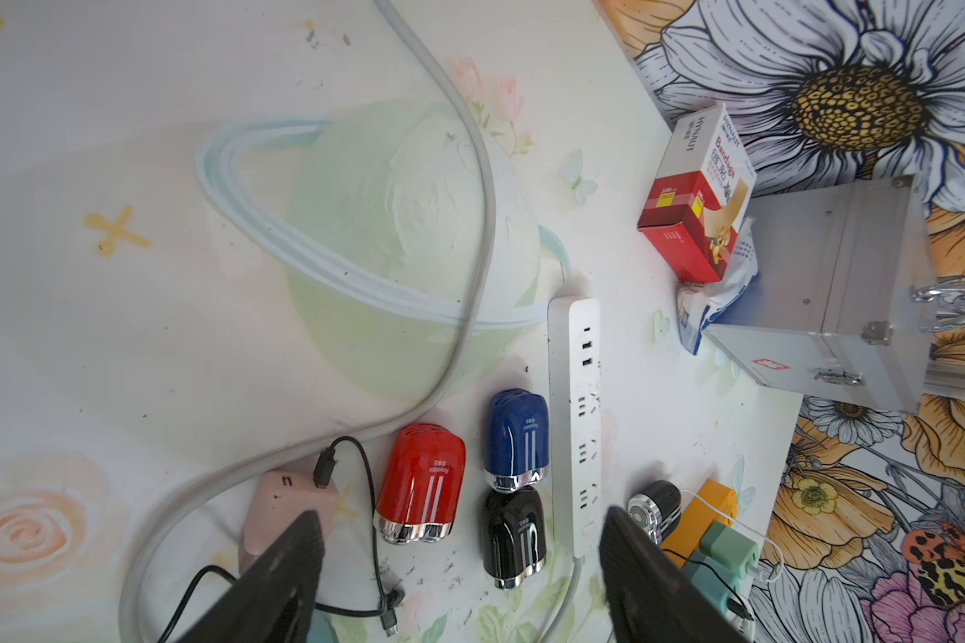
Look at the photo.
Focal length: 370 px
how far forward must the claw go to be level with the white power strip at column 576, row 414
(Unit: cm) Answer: 19.0 centimeters more.
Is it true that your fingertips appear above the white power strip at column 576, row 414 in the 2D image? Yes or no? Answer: No.
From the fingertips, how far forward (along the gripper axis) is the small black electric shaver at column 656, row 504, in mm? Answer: Looks like 213 millimeters.
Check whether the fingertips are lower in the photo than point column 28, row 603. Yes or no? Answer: No.
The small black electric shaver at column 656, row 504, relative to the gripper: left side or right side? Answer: It's right for the small black electric shaver at column 656, row 504.
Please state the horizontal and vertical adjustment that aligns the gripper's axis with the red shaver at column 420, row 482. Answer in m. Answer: To center the red shaver at column 420, row 482 on the tool axis, the gripper moves 0.029 meters left and 0.104 meters down.
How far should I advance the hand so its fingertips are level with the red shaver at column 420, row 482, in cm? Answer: 10.6 centimeters ahead.
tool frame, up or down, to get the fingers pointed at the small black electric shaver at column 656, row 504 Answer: To aim directly at the small black electric shaver at column 656, row 504, the end effector must shift, in its own frame, down.
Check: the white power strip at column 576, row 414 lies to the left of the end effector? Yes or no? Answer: No
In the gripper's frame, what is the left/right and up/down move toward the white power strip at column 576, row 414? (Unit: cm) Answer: To line the gripper up with the white power strip at column 576, row 414 in its own frame, it should move 9.6 centimeters right and 12.4 centimeters down.
